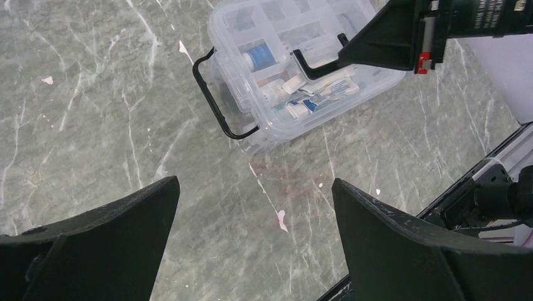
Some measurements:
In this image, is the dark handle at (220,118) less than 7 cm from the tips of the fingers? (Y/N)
N.
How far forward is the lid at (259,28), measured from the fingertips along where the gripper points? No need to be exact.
8 in.
